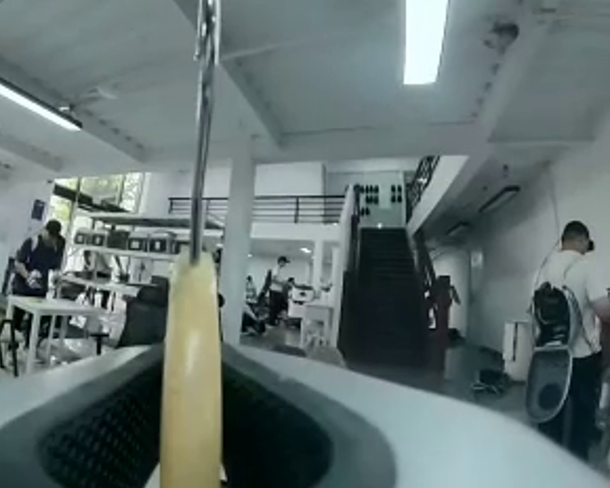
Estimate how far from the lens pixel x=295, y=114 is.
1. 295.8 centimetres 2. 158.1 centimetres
1.
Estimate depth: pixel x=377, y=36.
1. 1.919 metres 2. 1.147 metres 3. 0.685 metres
1.
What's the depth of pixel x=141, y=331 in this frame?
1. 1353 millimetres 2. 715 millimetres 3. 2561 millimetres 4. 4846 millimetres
3.
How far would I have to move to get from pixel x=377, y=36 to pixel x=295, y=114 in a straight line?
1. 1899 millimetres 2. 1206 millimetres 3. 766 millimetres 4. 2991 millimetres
2.
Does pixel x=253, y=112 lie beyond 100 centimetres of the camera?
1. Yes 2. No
1.
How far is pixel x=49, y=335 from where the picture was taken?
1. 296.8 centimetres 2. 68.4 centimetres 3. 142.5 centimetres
1.
